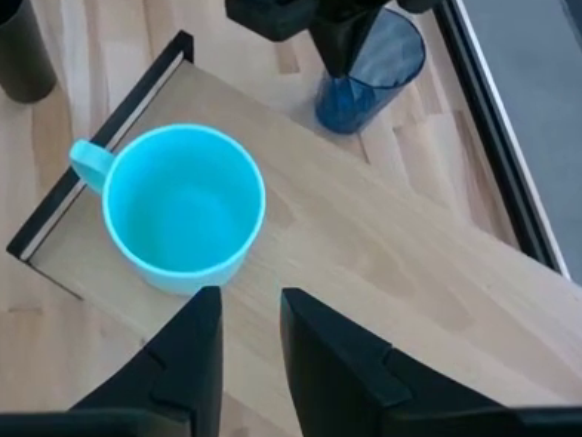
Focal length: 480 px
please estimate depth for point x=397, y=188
37.8 cm
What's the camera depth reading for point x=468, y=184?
56.5 cm
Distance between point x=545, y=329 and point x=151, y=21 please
50.3 cm
